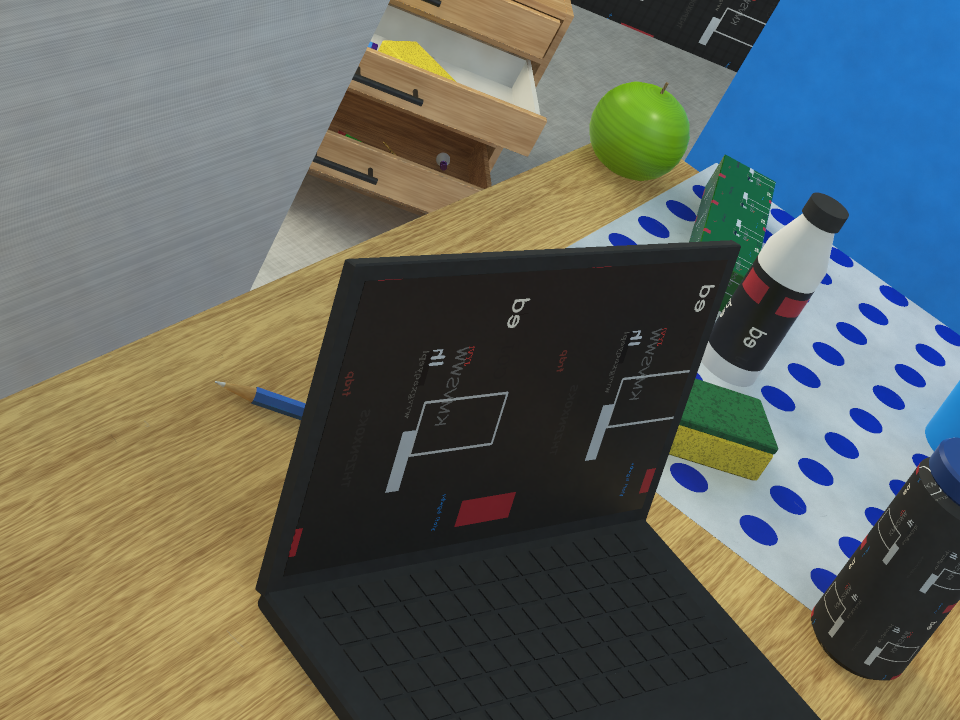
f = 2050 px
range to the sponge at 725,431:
1.36 meters.
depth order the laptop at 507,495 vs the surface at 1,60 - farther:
The surface at 1,60.
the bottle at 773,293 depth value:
1.44 meters.
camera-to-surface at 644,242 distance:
1.60 meters.
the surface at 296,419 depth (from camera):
1.21 meters.
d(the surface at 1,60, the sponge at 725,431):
0.55 meters.
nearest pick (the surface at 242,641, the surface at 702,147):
The surface at 242,641.
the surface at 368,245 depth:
1.41 meters.
